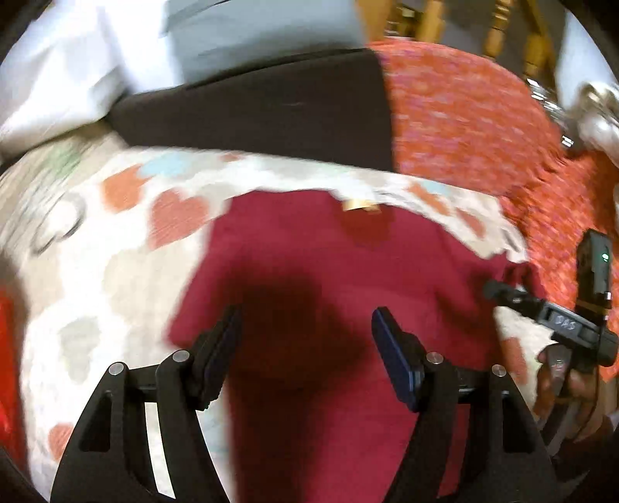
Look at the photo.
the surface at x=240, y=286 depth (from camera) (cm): 22.0
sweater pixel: x=310, y=252
